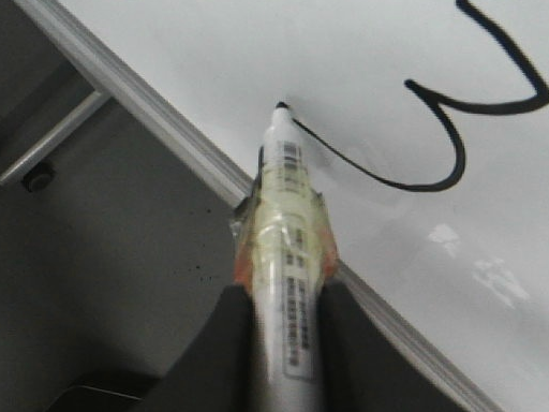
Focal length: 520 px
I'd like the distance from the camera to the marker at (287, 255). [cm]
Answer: 11.7
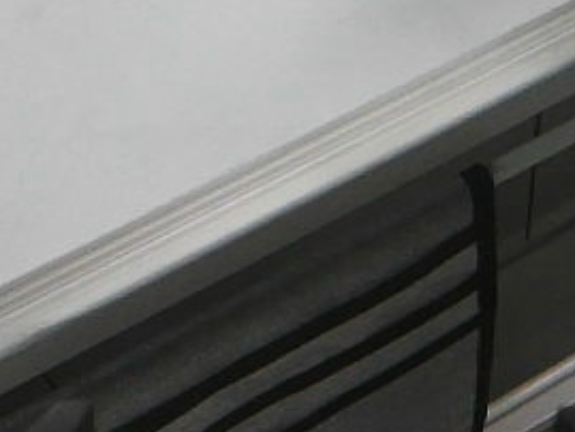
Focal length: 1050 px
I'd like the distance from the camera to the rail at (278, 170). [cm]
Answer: 32.1
